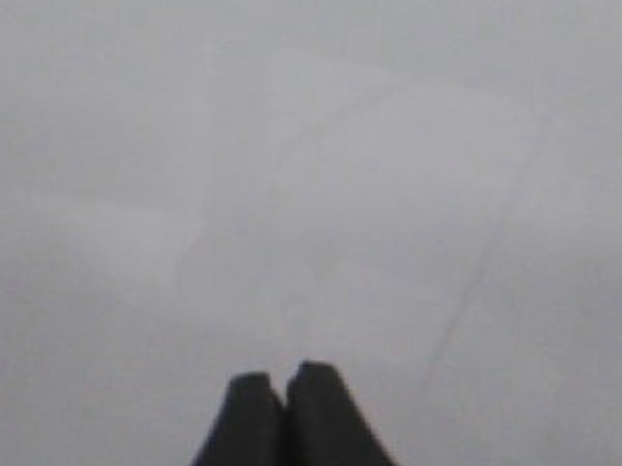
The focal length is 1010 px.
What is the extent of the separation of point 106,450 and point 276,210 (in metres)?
0.111

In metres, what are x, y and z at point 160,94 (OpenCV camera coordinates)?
(-0.038, -0.035, 0.256)

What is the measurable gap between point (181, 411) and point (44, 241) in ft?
0.209

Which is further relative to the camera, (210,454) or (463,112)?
(463,112)

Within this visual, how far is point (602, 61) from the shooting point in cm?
21.5

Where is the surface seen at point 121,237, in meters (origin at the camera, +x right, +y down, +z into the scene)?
(-0.052, 0.001, 0.280)

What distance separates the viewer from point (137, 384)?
30.3cm

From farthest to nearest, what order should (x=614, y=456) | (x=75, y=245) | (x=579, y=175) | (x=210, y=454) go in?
(x=75, y=245) > (x=614, y=456) > (x=579, y=175) > (x=210, y=454)

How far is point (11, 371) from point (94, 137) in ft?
0.305

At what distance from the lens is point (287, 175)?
0.253m

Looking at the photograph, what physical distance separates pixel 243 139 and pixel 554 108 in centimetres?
7.7

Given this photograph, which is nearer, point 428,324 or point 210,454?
point 210,454

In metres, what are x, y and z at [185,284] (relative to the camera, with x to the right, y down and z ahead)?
(-0.034, 0.014, 0.279)

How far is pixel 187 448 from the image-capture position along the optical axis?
0.307m

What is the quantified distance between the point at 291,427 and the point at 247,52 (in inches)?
6.24

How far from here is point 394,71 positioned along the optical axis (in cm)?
23.3

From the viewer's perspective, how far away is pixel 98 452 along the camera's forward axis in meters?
0.322

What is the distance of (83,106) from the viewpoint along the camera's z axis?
266mm

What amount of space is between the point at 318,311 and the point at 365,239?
27 mm

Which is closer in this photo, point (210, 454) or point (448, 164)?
point (210, 454)

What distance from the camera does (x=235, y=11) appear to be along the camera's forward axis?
0.241 m

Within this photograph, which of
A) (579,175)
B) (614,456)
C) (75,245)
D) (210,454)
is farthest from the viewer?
(75,245)

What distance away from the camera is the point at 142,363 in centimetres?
29.8
